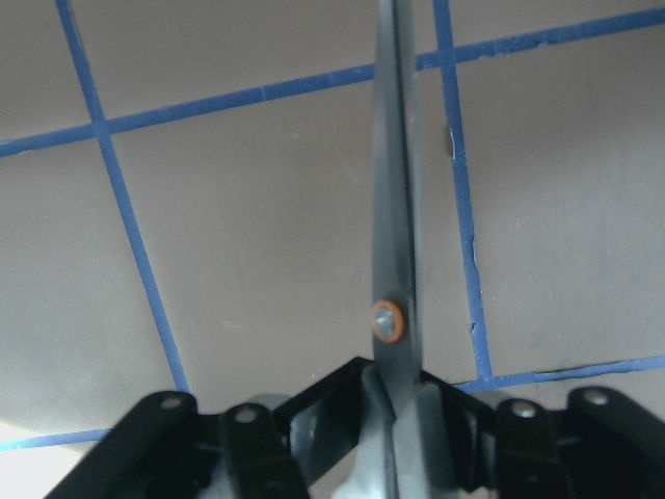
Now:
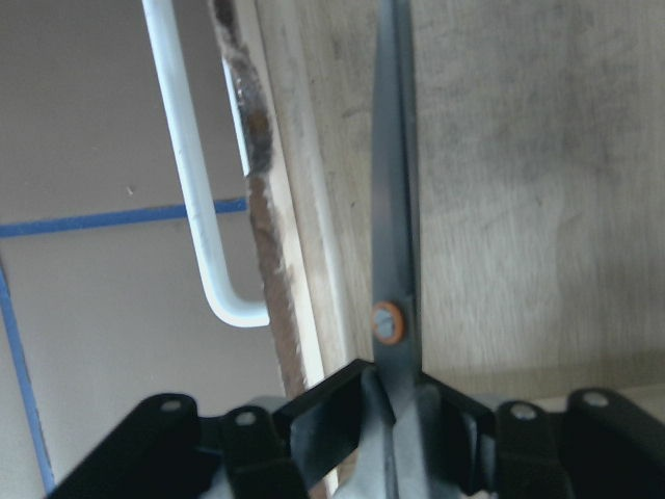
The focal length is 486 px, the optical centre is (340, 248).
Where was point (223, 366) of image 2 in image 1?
out of view
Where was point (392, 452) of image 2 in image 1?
moved
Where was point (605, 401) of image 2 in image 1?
on the gripper
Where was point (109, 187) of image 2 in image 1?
out of view
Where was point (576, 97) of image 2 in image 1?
out of view
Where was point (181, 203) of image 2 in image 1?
out of view
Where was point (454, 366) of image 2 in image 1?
out of view
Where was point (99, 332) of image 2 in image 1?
out of view
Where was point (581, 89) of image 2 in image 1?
out of view
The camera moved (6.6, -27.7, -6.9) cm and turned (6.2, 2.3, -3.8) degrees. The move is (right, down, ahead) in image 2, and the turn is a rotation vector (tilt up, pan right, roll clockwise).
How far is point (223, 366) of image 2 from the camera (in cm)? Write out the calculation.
Same point in image 1: out of view, so can't triangulate
Depth by eye ≈ 37.4 cm
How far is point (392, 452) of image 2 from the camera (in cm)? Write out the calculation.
Same point in image 1: it moved, so can't triangulate
Depth by eye ≈ 12.5 cm
